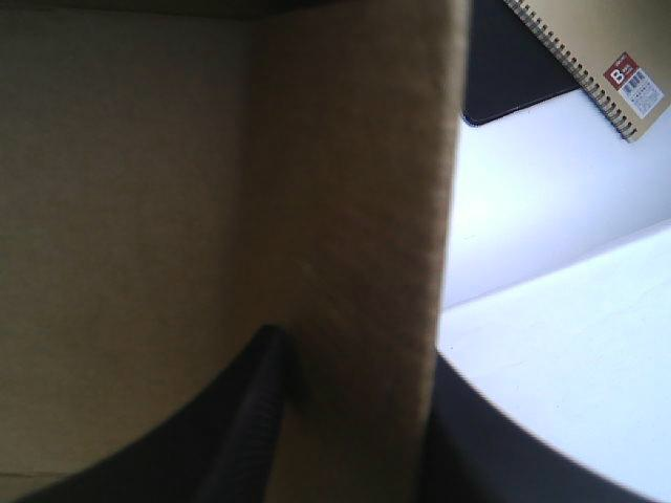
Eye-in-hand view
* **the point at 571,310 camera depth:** 0.351 m
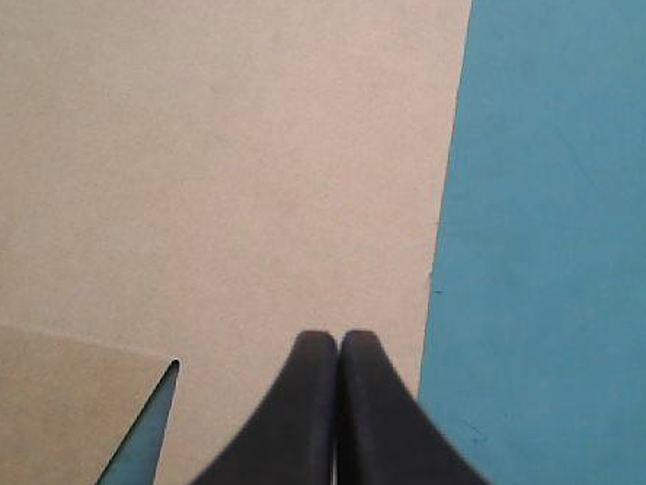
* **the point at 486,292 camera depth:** 0.332 m
